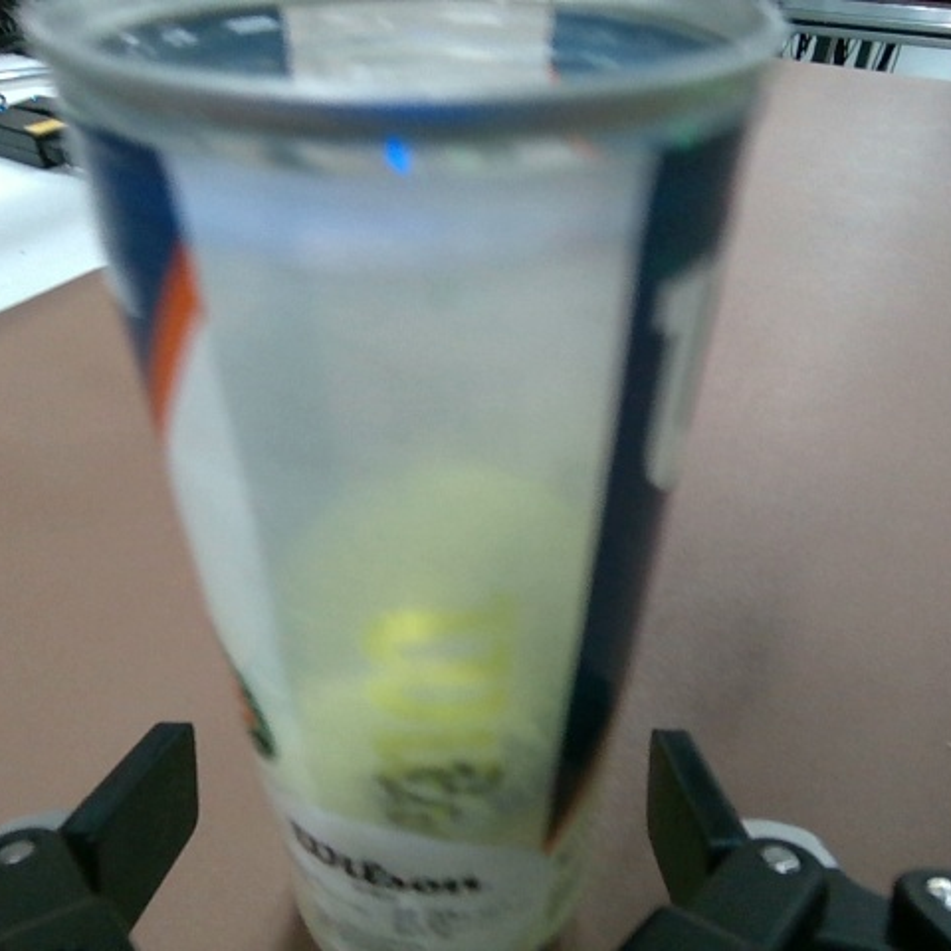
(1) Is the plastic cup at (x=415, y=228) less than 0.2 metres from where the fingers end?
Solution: Yes
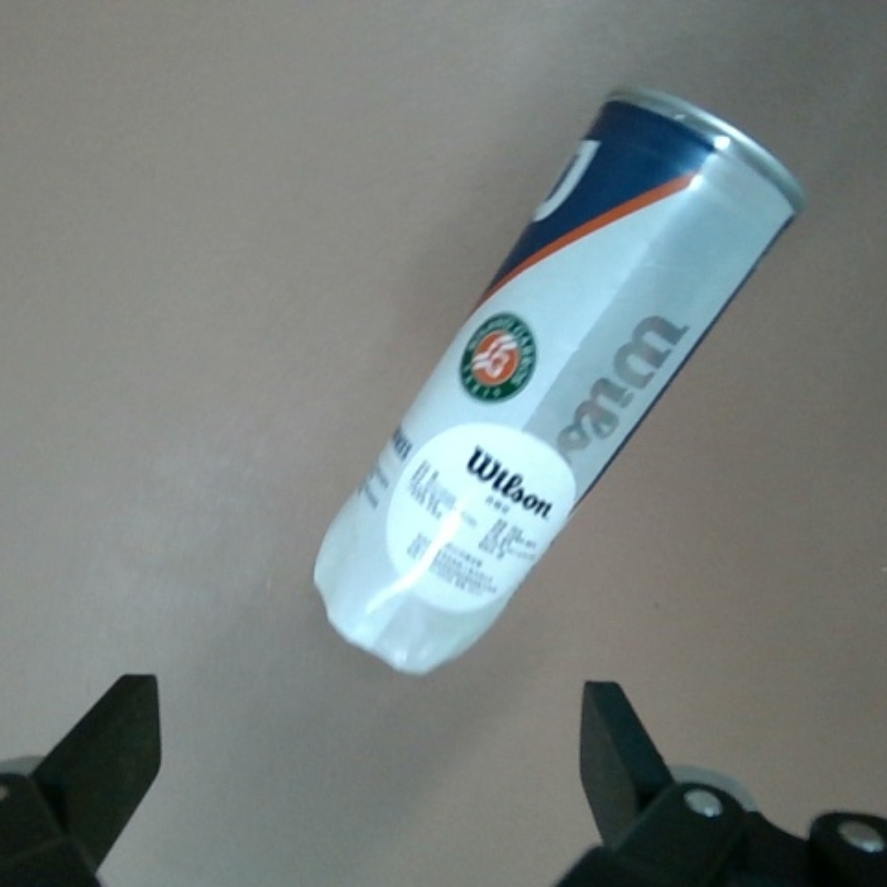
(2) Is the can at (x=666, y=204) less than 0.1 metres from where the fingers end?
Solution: No
